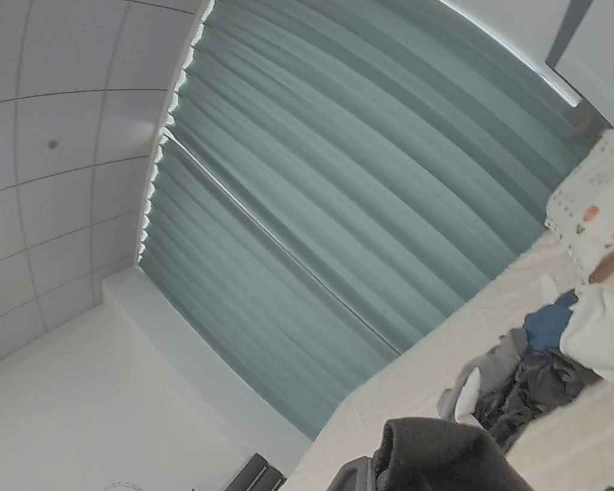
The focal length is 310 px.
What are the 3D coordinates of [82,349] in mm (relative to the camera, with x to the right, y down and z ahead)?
(-2424, 975, 2886)

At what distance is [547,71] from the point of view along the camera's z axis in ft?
3.23

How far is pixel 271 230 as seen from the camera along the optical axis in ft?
7.27

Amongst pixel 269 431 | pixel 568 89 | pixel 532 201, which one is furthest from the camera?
pixel 269 431

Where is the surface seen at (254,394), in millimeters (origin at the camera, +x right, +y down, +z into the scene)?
(-581, 1486, 2959)

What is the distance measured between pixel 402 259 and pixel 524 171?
82.3 cm

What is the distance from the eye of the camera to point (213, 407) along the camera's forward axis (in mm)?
2696

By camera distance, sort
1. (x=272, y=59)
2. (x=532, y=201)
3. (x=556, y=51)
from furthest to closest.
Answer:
(x=272, y=59)
(x=532, y=201)
(x=556, y=51)

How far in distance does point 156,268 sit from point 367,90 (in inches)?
108.45

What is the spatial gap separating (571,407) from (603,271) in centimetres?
33.0

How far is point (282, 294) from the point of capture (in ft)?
7.72

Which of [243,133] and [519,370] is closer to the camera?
[519,370]

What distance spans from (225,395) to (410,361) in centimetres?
221.7

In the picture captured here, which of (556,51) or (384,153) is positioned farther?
(384,153)

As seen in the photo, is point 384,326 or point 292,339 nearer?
point 384,326

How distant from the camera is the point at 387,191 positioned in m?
1.69

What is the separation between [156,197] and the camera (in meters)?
2.89

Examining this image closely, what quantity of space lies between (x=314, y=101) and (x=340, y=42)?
360 millimetres

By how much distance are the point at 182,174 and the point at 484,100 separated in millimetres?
2263

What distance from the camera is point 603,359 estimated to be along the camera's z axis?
0.872 feet

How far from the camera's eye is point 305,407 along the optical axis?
8.798ft

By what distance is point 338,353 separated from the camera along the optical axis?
224.9 centimetres

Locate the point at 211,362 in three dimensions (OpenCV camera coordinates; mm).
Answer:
(-1006, 1156, 3025)
